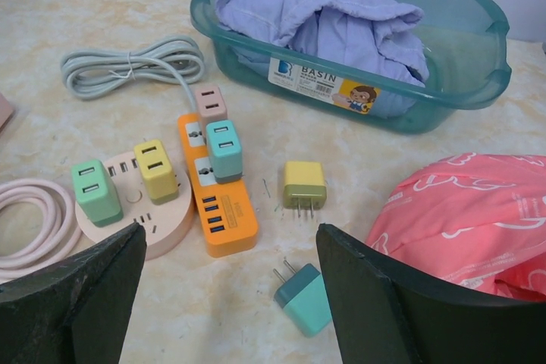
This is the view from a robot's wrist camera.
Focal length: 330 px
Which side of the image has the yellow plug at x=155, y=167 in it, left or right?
left
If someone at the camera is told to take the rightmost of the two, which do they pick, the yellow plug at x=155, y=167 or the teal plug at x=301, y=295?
the teal plug
